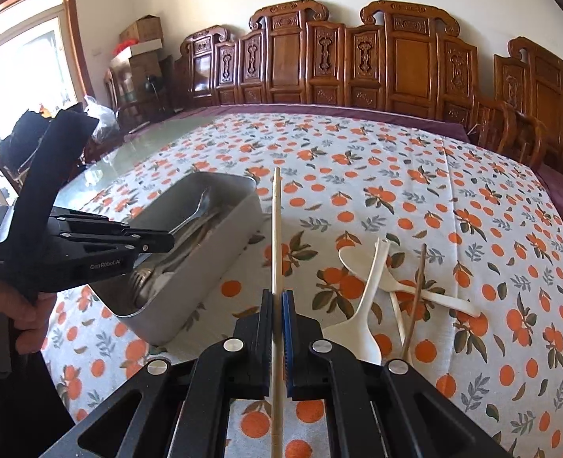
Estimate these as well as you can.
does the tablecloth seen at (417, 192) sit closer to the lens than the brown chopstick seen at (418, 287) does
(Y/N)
N
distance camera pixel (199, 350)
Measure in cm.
It's 18.3 cm away.
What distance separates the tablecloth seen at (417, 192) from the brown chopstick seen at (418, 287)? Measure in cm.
Around 18.3 cm.
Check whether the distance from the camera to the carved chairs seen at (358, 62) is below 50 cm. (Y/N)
N
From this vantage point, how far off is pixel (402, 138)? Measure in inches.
Pixel (402, 138) sits about 19.0 in away.
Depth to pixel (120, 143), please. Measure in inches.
Its depth is about 58.1 in.
